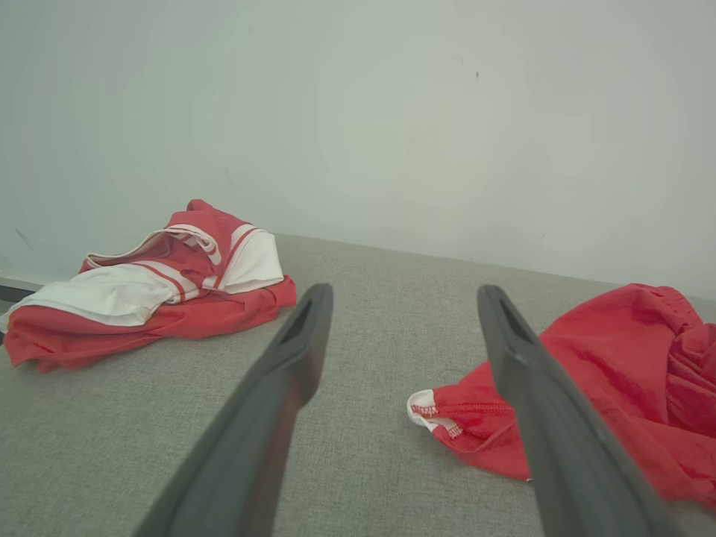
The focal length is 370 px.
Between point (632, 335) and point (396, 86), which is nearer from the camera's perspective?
point (632, 335)

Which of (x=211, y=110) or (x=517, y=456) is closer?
(x=517, y=456)

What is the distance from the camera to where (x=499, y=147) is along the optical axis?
1.950 ft

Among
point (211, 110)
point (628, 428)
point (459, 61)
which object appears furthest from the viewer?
point (211, 110)

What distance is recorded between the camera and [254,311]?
31.2cm

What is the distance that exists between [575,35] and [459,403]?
0.589 meters

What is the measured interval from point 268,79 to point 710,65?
0.698m

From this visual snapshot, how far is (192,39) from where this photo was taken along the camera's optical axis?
603mm

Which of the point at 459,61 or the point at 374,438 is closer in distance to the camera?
the point at 374,438

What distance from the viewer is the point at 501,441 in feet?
0.697

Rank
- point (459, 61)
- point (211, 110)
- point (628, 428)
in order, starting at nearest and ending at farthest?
point (628, 428) < point (459, 61) < point (211, 110)

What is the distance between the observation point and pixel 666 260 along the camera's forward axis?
625mm

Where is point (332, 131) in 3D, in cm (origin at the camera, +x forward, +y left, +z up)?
(62.5, 4.2, 23.2)

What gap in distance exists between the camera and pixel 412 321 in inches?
13.17

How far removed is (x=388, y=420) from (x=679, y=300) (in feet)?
0.944

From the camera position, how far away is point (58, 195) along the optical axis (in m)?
0.749

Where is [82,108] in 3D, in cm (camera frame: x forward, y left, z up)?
(67.3, 48.5, 28.2)

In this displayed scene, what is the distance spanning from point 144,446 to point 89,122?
68.4 centimetres

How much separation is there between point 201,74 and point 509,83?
1.635ft

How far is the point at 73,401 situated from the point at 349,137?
519 millimetres

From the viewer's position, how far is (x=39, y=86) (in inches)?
26.32

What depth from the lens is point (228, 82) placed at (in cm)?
62.0

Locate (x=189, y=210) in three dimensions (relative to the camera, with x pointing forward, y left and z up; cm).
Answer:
(36.1, 15.9, 5.5)
